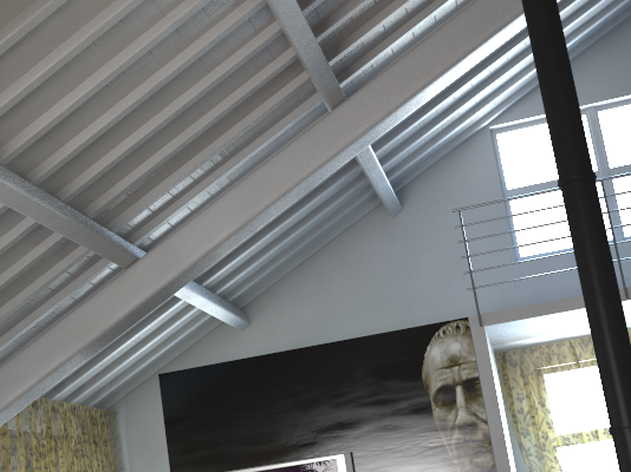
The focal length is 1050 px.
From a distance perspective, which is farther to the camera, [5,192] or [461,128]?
[461,128]

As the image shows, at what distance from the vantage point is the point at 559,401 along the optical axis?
47.6 feet

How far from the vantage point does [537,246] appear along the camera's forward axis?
10815 mm

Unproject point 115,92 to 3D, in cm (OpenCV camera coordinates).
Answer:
(-124, -89, 652)

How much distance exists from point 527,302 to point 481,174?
4.68 feet

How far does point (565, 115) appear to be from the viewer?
699cm

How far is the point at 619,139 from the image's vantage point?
10893 millimetres

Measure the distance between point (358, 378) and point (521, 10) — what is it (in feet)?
10.8

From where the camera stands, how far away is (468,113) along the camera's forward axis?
1061cm

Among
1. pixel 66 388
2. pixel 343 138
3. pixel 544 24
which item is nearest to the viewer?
pixel 544 24

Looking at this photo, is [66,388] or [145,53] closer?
[145,53]

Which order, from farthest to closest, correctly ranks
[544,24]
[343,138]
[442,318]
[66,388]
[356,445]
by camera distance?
[442,318]
[66,388]
[356,445]
[343,138]
[544,24]

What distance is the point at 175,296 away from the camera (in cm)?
990

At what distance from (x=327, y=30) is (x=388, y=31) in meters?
0.87

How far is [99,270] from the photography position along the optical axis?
8.28 m

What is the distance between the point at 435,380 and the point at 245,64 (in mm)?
3299

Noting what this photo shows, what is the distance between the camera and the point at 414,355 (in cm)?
900

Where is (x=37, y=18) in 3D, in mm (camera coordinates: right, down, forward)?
(-1431, -1118, 5423)

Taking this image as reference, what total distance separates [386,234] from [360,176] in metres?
1.02

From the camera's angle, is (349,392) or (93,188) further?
(349,392)

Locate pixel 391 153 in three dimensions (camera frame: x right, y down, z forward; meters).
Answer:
(0.73, -0.78, 10.23)

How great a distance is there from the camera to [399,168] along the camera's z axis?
10.6 m

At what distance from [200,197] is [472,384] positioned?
276 centimetres
